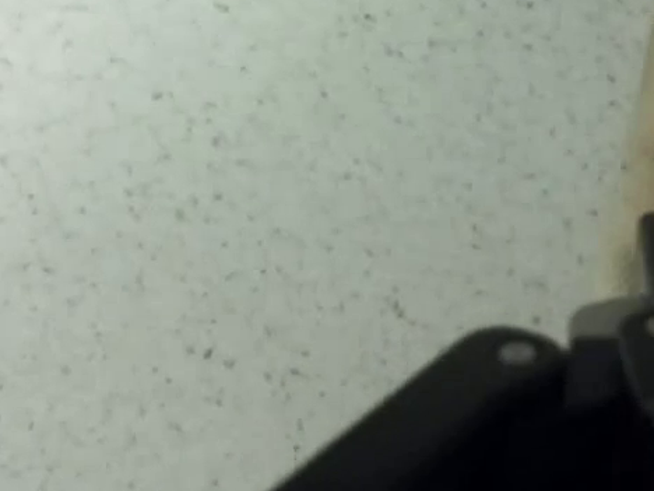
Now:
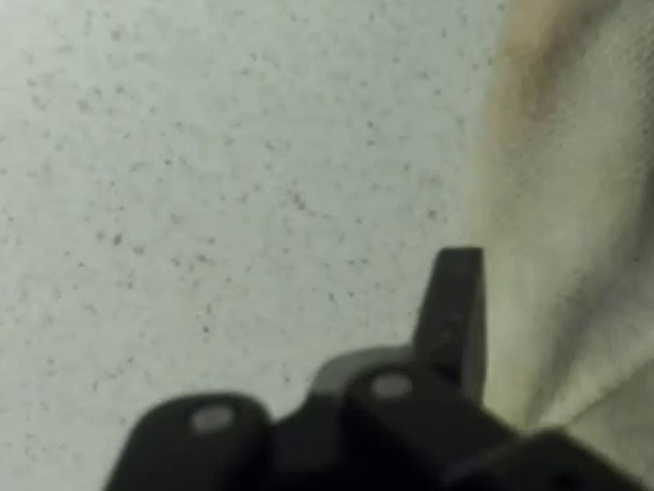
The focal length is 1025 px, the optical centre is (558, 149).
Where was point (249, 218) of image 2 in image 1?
[345, 330]
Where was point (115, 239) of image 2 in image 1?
[205, 353]
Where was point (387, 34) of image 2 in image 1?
[494, 134]
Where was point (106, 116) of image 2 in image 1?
[203, 226]
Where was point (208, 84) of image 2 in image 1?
[309, 190]
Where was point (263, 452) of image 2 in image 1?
on the gripper
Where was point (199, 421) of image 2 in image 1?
on the gripper
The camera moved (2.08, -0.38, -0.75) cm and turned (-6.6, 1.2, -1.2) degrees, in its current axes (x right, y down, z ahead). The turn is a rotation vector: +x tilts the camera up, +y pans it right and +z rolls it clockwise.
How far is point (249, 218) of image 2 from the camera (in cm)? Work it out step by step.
Match in image 1: (345, 330)
Lens distortion: small
With the camera's turn undone = (345, 330) rotated by (6.6, -1.2, 1.2) degrees = (323, 206)
Parallax in x = 323 - 249 = 74 px
Pixels from centre = 323 - 558 = -235 px
Depth = (focal length * move right - pixels from centre * move ahead) / parallax = (1025 * 2.08 - (-235) * (-0.75)) / 74 = (2132 - 176.25) / 74 = 1955.75 / 74 = 26.4 cm
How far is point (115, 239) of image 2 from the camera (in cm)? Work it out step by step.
Match in image 1: (205, 353)
Lens distortion: small
With the camera's turn undone = (205, 353) rotated by (6.6, -1.2, 1.2) degrees = (184, 226)
Parallax in x = 184 - 115 = 69 px
Pixels from centre = 184 - 558 = -374 px
Depth = (focal length * move right - pixels from centre * move ahead) / parallax = (1025 * 2.08 - (-374) * (-0.75)) / 69 = (2132 - 280.5) / 69 = 1851.5 / 69 = 26.8 cm
